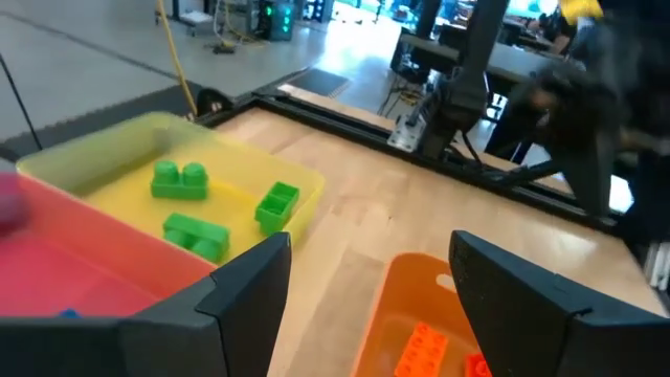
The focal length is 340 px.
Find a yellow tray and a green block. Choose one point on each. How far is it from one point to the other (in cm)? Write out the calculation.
Yellow tray: pixel (98, 167), depth ~ 38.9 cm
Green block: pixel (182, 186), depth ~ 40.8 cm
Difference across the image ~ 9.2 cm
Depth difference = 40.8 - 38.9 = 1.9 cm
Straight-line distance = sqrt(difference across the image**2 + depth difference**2) = sqrt(9.2**2 + 1.9**2) = 9.4 cm
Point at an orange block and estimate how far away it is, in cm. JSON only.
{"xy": [417, 361], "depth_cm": 28.6}
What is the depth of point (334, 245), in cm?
41.4
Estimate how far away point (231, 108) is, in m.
0.619
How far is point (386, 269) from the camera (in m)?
0.291
